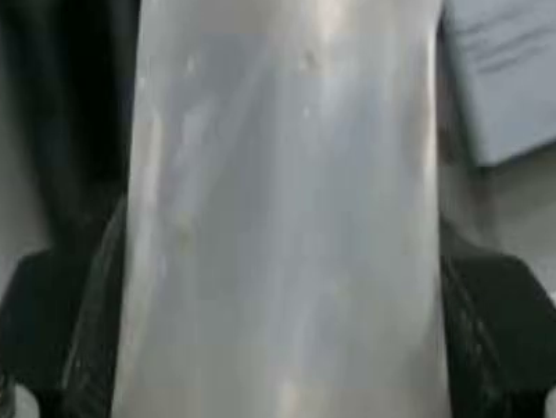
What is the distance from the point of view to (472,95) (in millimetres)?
2416

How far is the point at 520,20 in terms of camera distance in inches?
93.41

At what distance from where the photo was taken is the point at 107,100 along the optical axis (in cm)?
95.1

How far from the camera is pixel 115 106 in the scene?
94.7 centimetres

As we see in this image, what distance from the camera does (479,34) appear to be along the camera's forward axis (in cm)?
238.9

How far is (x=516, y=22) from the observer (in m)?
2.37

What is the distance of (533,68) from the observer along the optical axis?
7.842ft

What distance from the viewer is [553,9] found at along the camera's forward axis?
7.743 ft

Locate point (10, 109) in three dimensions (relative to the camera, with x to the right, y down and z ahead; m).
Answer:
(-0.388, -0.109, 0.932)

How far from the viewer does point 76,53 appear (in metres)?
0.92
